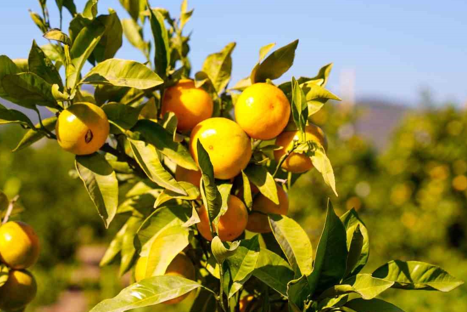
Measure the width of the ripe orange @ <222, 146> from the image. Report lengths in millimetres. 62 mm.
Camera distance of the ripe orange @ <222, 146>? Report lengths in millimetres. 804 mm.
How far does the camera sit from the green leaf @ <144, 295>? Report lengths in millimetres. 758 mm.
